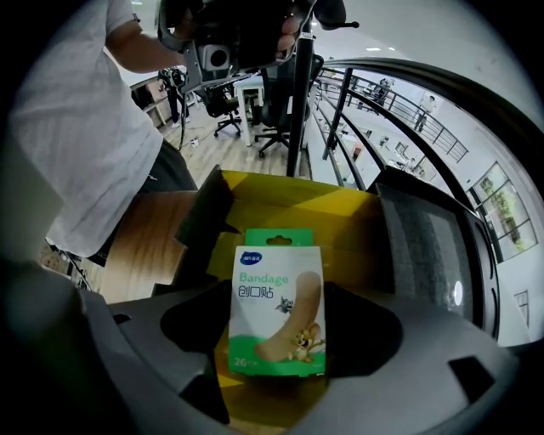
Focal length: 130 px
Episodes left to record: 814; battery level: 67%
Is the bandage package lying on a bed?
No, it is in a yellow-lined box.

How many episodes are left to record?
814 episodes

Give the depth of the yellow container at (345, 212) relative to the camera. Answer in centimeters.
13.2 cm

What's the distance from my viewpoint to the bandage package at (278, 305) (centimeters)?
7.4 cm

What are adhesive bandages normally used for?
They are used to cover and protect small cuts and scrapes.

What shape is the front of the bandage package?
Rectangular

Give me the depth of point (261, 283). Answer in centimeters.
8.1 cm

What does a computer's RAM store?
Data and programs in current use

